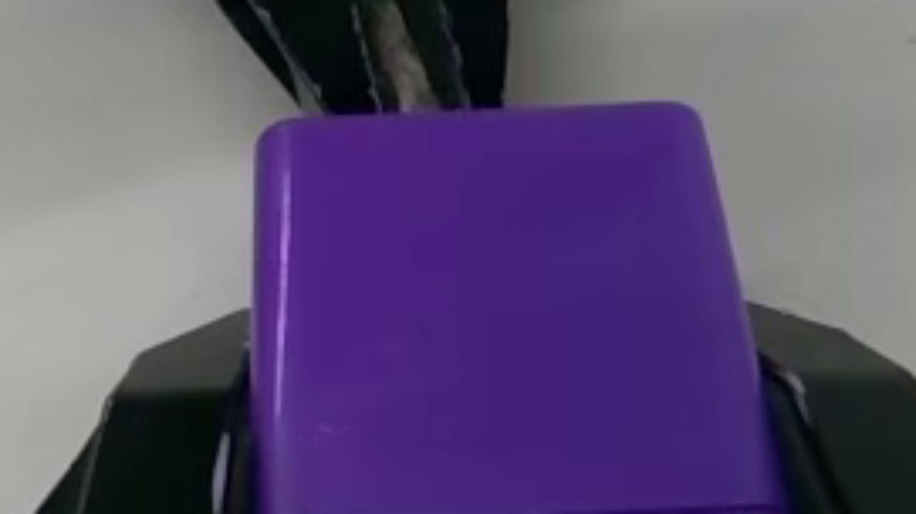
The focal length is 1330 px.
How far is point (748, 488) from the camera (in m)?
0.068
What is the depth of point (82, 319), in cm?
10.7
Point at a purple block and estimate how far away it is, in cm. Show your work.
Location: (501, 373)
Edge pixels: (253, 415), (763, 383)
Apparent size = sqrt((763 - 253)^2 + (415 - 383)^2) = 511 px
Actual size ≈ 2.8 cm
Distance = focal length * actual size / apparent size = 1330 * 2.8 / 511 = 7.3 cm
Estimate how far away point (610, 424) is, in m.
0.070
